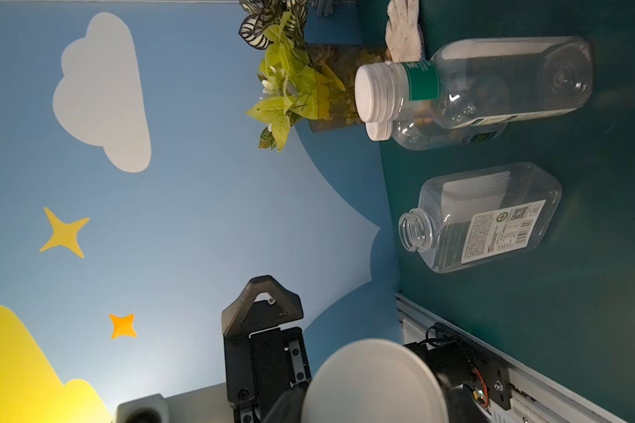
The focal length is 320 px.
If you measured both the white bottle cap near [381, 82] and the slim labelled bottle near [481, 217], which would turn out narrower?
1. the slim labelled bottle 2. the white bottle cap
2

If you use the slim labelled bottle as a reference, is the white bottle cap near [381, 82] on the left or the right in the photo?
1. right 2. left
2

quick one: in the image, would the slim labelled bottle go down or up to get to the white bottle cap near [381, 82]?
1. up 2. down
1

